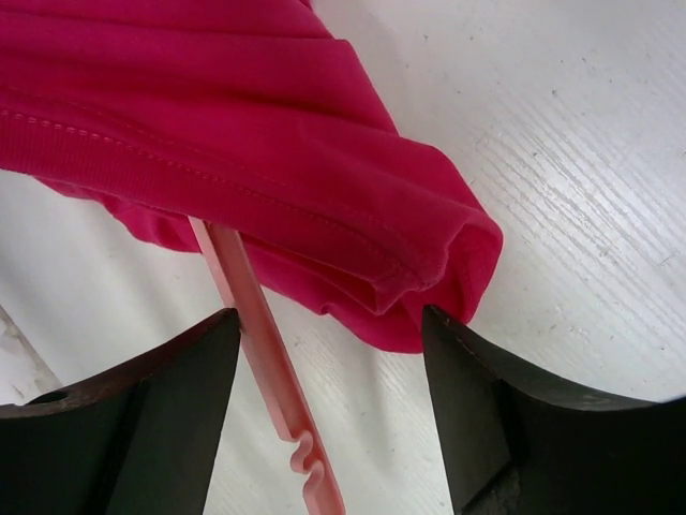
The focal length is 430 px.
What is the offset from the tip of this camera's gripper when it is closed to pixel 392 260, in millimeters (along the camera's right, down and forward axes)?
(23, -19, 10)

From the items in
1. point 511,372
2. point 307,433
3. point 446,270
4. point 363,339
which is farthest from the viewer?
point 363,339

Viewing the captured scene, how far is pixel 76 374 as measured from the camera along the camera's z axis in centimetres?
27.2

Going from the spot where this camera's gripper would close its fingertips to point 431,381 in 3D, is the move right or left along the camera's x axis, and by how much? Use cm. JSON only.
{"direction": "right", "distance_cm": 3.2}

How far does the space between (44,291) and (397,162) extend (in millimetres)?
246

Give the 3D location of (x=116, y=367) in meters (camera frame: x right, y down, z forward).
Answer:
(-0.051, 0.024, 0.094)

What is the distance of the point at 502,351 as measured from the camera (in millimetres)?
99

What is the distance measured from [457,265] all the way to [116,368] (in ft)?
0.446

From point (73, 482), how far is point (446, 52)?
20.8 centimetres

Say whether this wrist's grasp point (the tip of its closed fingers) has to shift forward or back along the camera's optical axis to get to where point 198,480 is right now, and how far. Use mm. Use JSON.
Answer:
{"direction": "back", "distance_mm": 42}

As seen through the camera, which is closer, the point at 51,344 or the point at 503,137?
the point at 503,137

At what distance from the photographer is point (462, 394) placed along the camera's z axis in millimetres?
97

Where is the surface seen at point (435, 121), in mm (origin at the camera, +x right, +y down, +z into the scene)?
(43, -66, 201)

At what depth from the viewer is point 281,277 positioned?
0.670 feet

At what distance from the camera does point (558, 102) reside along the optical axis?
18.7 centimetres

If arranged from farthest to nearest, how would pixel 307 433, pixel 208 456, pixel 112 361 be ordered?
1. pixel 112 361
2. pixel 307 433
3. pixel 208 456

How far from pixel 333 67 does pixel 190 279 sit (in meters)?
0.144

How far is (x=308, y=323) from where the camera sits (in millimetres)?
228

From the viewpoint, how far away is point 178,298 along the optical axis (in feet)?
0.812

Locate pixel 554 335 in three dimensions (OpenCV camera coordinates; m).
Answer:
(0.098, 0.035, 0.197)

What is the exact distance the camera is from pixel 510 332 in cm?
20.1

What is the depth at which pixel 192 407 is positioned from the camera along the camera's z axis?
10.2cm

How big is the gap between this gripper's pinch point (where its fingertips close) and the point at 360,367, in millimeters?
83

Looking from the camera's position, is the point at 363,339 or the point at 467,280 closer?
the point at 467,280

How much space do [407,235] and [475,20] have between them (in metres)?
0.112

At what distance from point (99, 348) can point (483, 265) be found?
23.7 cm

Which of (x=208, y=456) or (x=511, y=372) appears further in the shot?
(x=208, y=456)
